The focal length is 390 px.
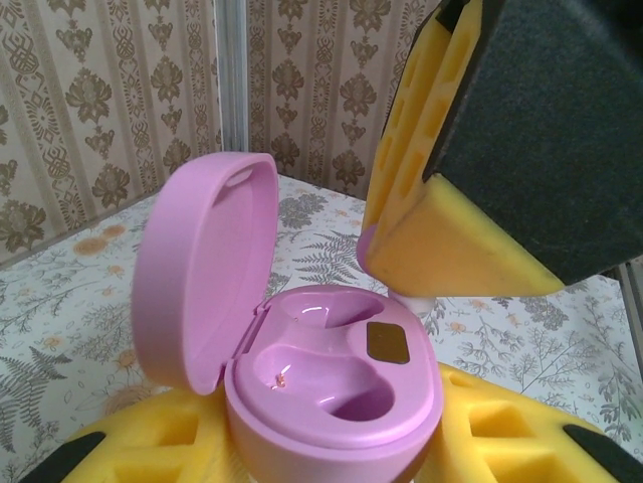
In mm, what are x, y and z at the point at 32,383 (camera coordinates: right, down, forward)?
(-264, 128, 350)

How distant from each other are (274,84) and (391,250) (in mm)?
728

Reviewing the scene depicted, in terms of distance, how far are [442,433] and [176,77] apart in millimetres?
727

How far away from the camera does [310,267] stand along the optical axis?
525 millimetres

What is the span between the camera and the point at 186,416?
67 millimetres

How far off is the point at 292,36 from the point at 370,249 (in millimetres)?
688

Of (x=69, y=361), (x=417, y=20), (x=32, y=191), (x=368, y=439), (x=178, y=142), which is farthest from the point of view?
(x=178, y=142)

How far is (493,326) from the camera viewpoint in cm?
46.3

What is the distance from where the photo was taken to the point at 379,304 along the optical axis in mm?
98

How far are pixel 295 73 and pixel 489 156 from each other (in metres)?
0.714

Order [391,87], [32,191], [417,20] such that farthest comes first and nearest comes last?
[391,87], [417,20], [32,191]

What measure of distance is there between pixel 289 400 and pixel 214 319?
0.090ft

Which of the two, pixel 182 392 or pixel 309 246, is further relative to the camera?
pixel 309 246

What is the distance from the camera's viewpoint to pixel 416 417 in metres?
0.060

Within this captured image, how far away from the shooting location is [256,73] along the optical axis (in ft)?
2.453

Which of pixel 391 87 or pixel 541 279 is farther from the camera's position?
pixel 391 87

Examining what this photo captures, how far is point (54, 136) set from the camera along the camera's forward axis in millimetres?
512

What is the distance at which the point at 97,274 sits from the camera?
476mm

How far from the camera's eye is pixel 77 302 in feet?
1.431

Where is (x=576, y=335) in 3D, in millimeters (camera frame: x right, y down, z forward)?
(299, 111, 462)

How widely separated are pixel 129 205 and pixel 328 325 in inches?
24.77

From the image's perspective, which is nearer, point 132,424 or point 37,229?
point 132,424

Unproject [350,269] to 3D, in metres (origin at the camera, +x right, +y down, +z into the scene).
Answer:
(0.034, 0.036, 0.531)
